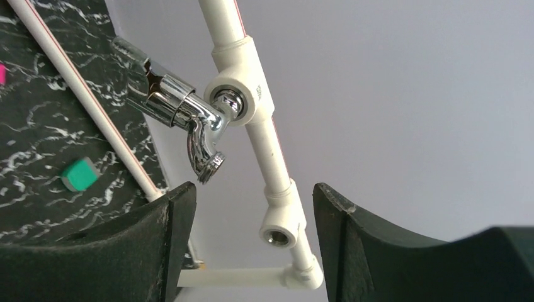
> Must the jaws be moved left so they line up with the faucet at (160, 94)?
yes
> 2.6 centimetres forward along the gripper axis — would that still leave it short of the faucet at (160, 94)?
yes
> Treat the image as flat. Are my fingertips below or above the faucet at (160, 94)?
below
